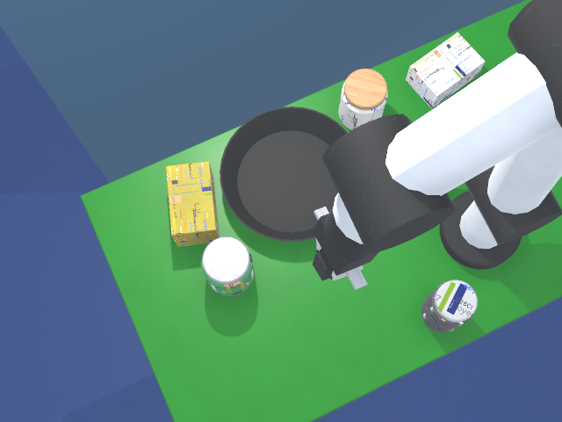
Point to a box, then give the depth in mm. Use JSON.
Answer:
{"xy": [444, 70], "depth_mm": 1268}

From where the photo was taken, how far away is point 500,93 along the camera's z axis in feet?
2.049

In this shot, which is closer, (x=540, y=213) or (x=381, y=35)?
(x=540, y=213)

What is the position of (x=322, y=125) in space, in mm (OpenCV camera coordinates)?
(72, -148, 1265)

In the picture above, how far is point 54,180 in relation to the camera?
222.4 cm

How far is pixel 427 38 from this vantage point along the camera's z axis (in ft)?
7.325

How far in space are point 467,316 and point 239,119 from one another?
1216mm

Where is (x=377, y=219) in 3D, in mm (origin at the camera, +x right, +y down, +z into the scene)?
(93, 8, 707)

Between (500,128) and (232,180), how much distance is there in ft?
2.208

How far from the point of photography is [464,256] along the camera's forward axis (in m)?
1.188

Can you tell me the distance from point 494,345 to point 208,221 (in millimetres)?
1209

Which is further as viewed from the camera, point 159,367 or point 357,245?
point 159,367

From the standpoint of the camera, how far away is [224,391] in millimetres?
1162

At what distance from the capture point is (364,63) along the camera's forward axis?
86.40 inches

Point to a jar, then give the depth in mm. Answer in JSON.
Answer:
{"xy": [363, 98], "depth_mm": 1199}

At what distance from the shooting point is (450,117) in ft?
2.167

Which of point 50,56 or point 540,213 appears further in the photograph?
point 50,56

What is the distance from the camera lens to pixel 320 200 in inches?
49.23

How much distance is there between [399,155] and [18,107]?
187.1cm
